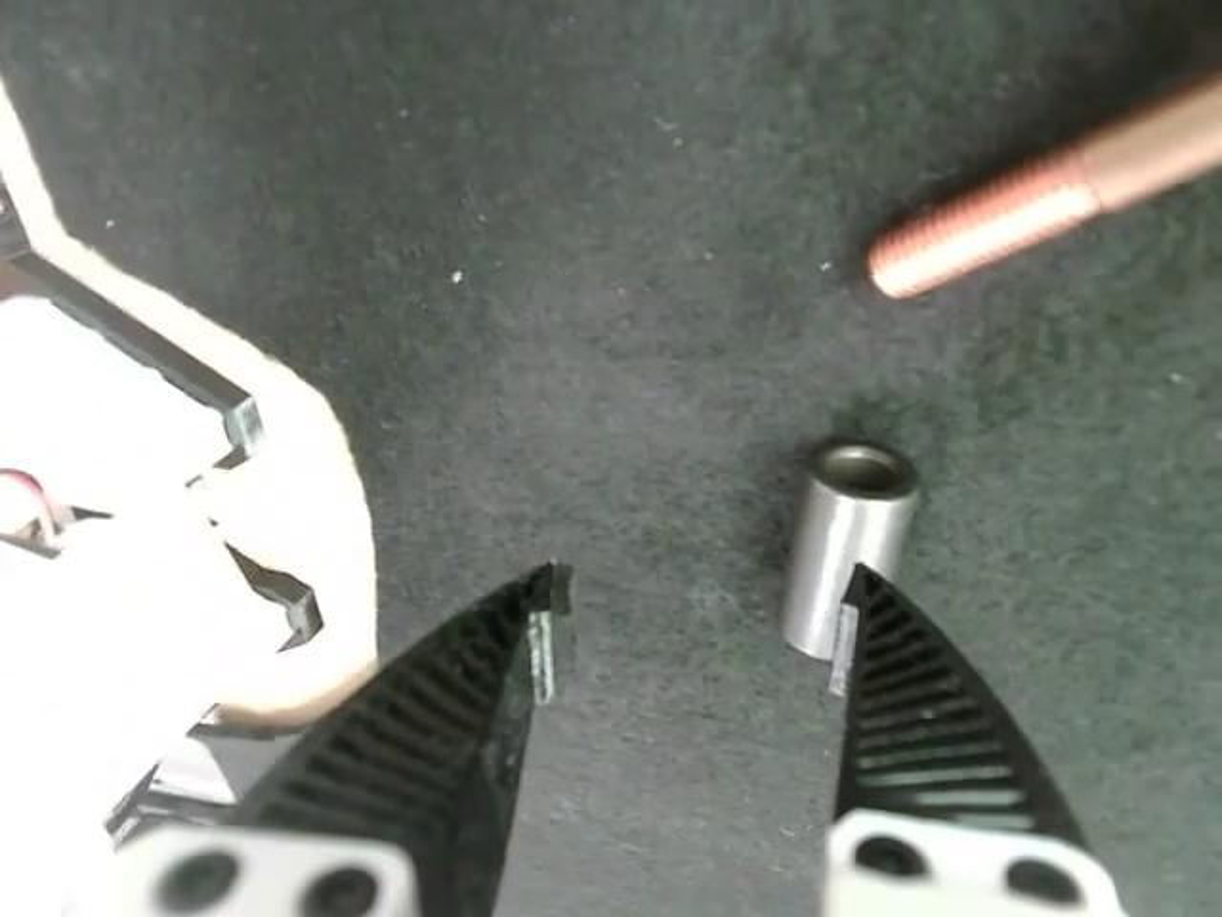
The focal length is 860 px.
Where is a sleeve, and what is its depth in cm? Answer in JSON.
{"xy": [848, 547], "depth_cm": 13.6}
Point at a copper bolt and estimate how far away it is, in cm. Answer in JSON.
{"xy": [1039, 201], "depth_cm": 10.9}
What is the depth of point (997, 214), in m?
0.112
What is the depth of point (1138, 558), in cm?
14.0
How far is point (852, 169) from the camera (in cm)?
12.2
